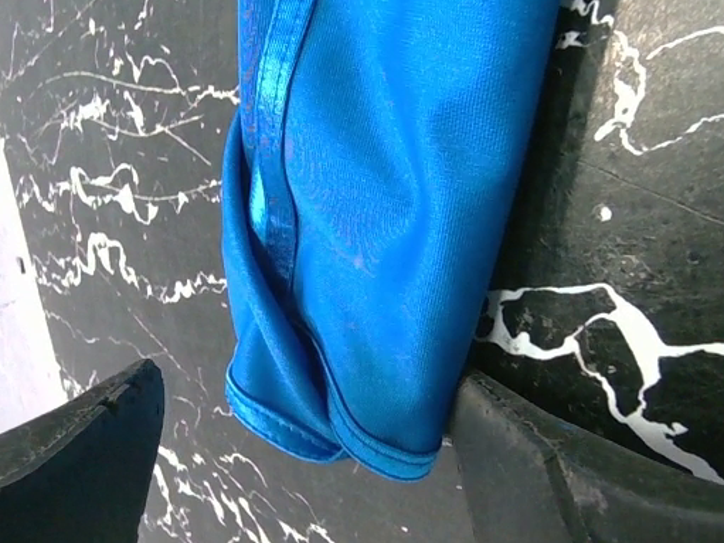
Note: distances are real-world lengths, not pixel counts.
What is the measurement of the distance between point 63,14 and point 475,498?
0.30 meters

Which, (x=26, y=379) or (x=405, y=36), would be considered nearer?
(x=405, y=36)

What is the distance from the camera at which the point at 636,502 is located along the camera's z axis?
0.224ft

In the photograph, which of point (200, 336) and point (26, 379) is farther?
point (26, 379)

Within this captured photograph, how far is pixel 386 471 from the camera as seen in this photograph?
141 mm

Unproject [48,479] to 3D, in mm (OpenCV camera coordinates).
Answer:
(-44, 29, 82)

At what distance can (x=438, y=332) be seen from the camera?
0.416ft

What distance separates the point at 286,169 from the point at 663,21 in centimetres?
7.9

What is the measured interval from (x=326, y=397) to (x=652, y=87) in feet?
0.31

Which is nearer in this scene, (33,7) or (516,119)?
(516,119)

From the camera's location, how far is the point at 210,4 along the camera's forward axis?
19.9cm

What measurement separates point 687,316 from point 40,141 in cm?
39.2

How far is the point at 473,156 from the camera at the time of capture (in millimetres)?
115

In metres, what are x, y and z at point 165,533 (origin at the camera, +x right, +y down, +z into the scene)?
(-0.127, 0.169, 0.377)

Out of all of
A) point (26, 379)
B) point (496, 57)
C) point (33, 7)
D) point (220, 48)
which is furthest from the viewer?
point (26, 379)

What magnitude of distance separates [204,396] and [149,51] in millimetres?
150

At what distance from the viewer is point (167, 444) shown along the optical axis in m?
0.33

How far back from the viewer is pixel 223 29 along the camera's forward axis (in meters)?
0.20

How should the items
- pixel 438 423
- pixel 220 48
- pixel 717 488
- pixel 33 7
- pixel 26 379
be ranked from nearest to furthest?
pixel 717 488 < pixel 438 423 < pixel 220 48 < pixel 33 7 < pixel 26 379

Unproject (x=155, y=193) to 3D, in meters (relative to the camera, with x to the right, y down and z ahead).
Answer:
(-0.092, -0.035, 0.268)

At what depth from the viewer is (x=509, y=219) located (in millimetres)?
132

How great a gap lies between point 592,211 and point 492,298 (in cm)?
3.1

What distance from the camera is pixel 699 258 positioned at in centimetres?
10.6
